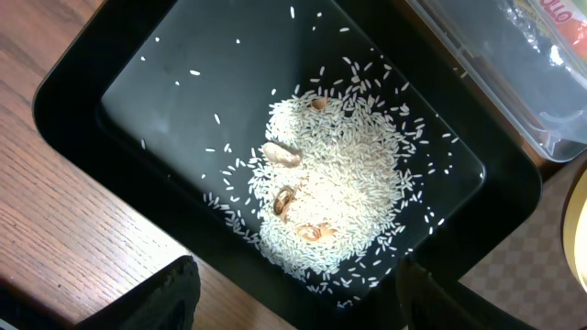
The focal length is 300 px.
1. Find: distance between gripper tips and the black tray located at column 94, row 122. In centimetres, please.
Approx. 18.2 cm.
